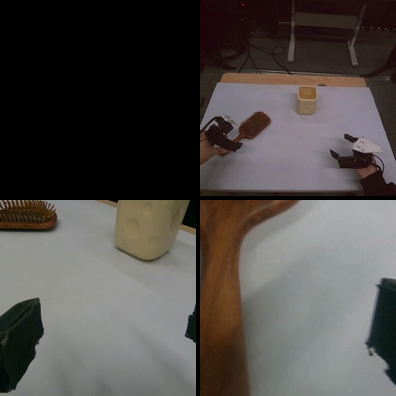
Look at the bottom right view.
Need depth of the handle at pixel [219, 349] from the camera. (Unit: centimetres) 13.1cm
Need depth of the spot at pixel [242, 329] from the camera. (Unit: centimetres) 13.7cm
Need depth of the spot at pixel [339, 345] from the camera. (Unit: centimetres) 16.0cm
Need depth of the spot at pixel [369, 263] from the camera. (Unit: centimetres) 16.5cm
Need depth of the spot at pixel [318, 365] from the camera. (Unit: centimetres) 15.7cm
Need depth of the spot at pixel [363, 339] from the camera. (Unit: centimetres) 16.3cm
